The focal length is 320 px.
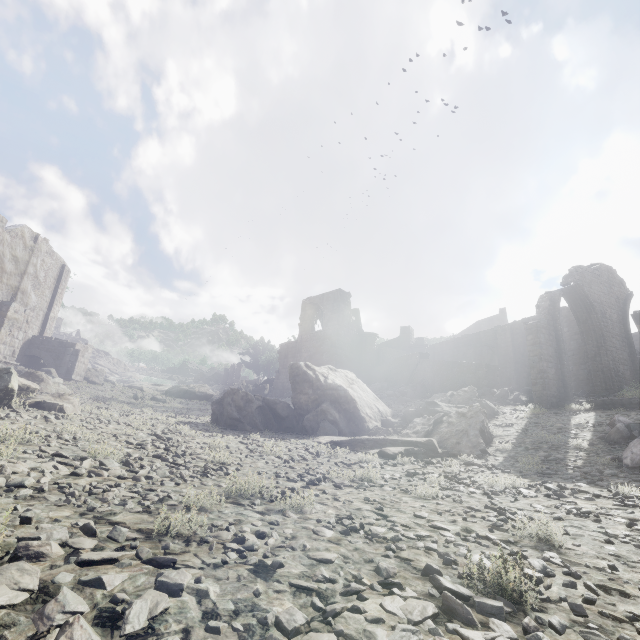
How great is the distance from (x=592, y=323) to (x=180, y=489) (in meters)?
20.3

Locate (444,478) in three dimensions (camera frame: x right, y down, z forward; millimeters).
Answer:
(2198, 2798, 5648)

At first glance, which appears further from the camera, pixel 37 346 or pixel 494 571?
pixel 37 346

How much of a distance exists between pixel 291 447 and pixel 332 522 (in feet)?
23.9

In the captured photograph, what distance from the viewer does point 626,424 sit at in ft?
26.5

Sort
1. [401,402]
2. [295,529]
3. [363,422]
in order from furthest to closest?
[401,402] > [363,422] > [295,529]

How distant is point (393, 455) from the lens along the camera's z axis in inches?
322

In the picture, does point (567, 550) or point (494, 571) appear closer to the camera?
point (494, 571)

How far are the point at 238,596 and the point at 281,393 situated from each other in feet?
123

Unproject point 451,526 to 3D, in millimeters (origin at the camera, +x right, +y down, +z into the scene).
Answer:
(1161, 1824, 2826)

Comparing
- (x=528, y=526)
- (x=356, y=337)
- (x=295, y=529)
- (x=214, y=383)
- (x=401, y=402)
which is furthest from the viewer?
(x=214, y=383)

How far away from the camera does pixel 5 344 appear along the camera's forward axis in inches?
682

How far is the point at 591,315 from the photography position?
16359 mm

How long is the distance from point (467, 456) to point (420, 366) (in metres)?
15.9

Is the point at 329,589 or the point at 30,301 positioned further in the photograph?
the point at 30,301

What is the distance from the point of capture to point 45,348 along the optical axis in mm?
25000

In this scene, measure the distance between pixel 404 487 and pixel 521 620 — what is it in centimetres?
342

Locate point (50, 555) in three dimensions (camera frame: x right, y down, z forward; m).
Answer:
(-1.28, 1.12, 1.52)

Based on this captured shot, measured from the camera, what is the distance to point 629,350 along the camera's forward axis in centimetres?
1692

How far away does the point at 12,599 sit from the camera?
1169 millimetres

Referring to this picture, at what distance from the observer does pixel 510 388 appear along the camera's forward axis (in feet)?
54.8

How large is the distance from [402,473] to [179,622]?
18.6 feet

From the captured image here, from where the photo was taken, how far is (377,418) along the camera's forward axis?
627 inches
